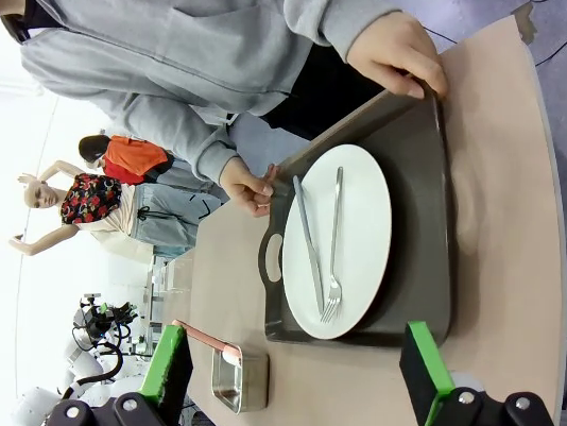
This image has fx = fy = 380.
the tray located at (430,257) distance to camera = 0.4 meters
the surface at (81,145) range from camera = 3.6 meters
the surface at (19,367) vs the surface at (152,104) depth delta = 2.5 meters
distance from the tray located at (430,257) to the surface at (95,275) = 4.2 meters
the surface at (95,275) distance from lens = 3.9 meters
the surface at (519,130)/the surface at (104,273) farther from lens = The surface at (104,273)
the surface at (5,318) depth = 3.3 meters
